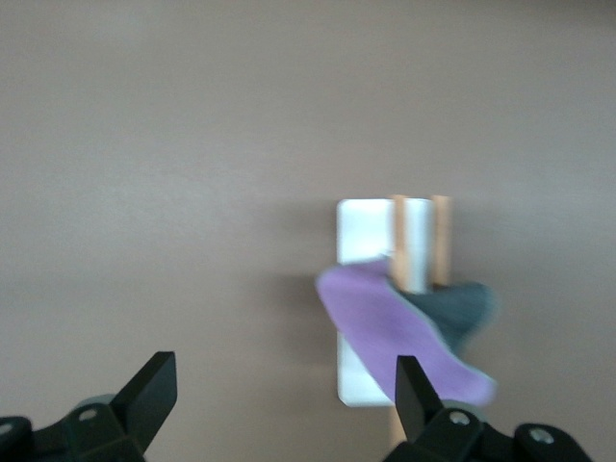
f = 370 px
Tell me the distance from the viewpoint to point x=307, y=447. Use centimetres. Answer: Its depth is about 43.9 cm.
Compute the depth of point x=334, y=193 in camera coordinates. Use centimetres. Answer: It's about 42.3 cm away.
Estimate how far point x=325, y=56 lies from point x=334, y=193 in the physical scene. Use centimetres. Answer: About 15.4 cm.
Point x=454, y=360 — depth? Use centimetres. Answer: Somewhere near 31.4 cm.
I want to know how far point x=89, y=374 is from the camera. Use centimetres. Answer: About 42.5 cm from the camera.
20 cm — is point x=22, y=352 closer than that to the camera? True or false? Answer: false
